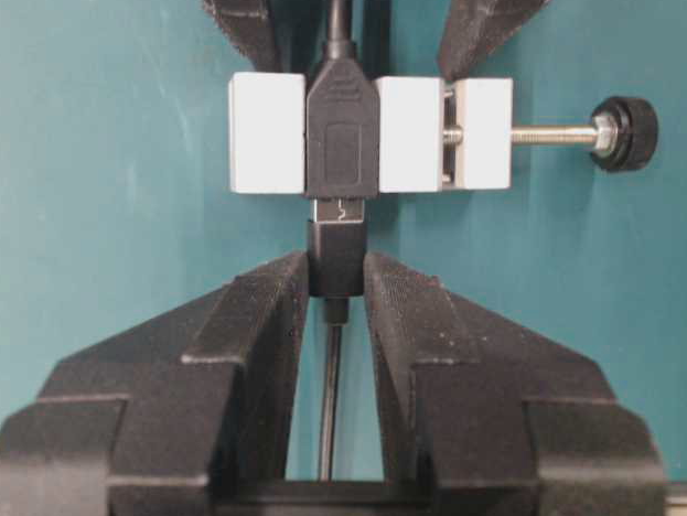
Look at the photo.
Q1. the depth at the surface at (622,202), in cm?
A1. 19.4 centimeters

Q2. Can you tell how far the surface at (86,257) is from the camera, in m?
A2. 0.168 meters

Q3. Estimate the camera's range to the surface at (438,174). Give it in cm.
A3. 15.5 centimeters

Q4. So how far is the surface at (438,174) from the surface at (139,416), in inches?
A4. 3.7 inches

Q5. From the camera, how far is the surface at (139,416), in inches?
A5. 3.0 inches

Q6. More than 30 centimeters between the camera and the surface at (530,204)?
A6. no

